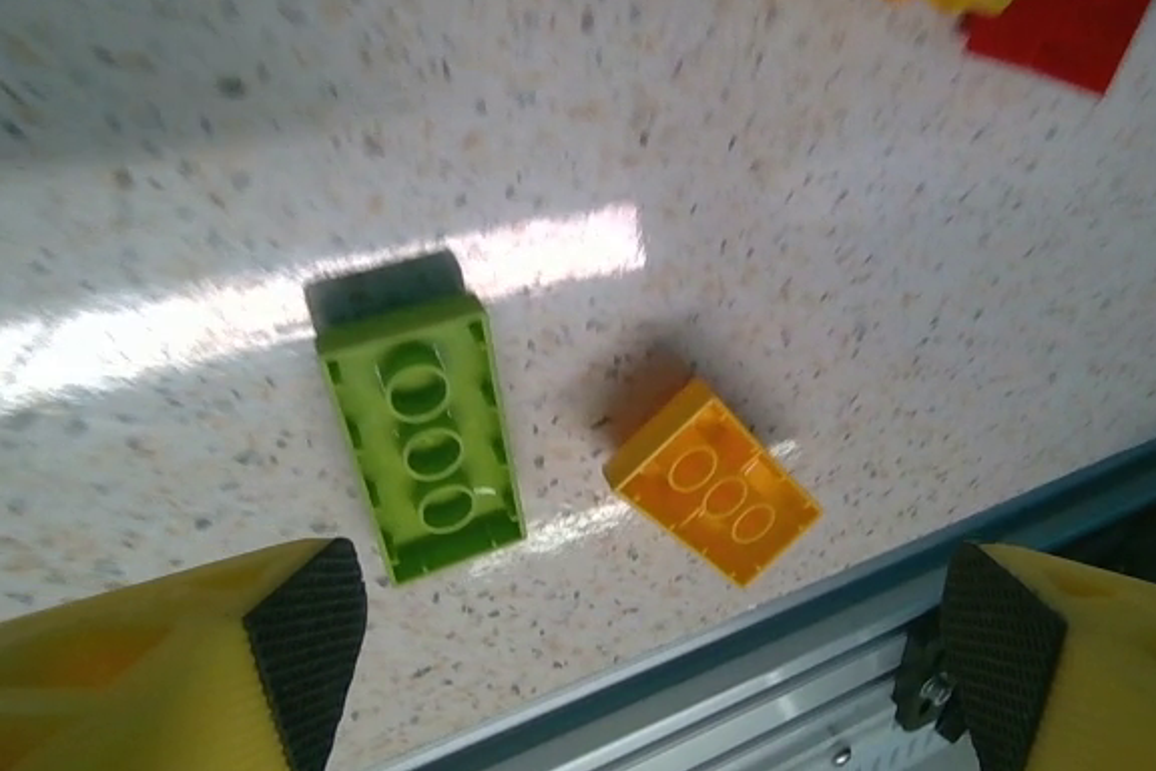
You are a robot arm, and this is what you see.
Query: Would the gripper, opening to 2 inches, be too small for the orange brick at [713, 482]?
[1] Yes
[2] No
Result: [2]
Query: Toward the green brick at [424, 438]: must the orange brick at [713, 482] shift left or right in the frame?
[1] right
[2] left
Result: [2]
